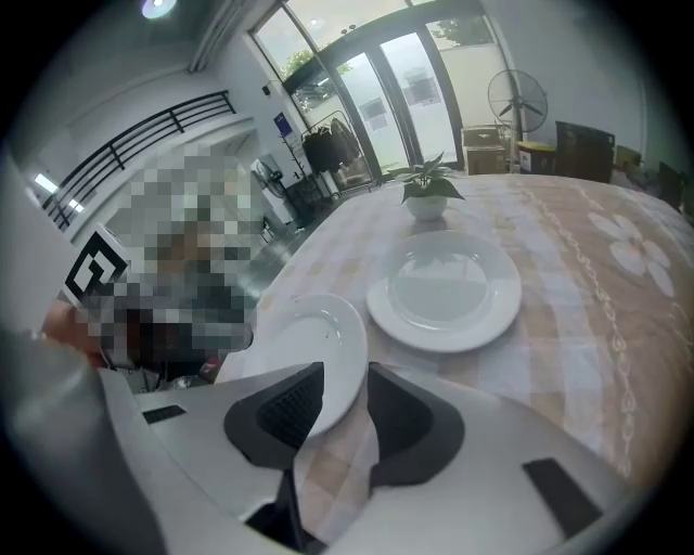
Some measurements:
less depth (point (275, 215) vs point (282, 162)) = point (282, 162)
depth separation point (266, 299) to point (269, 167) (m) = 2.5
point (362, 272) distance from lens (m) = 0.2
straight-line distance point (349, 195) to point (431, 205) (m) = 3.3
